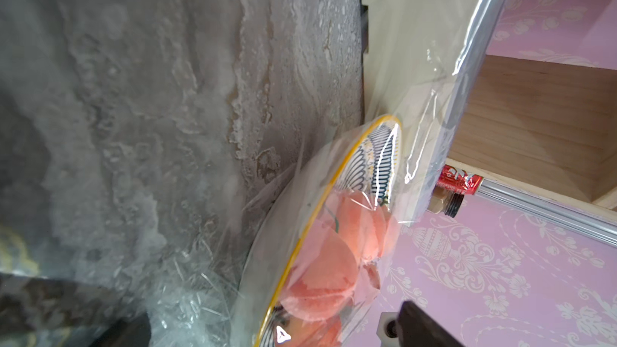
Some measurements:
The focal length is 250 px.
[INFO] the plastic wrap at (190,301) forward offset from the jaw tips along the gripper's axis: 1.6cm
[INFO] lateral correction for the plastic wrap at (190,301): left
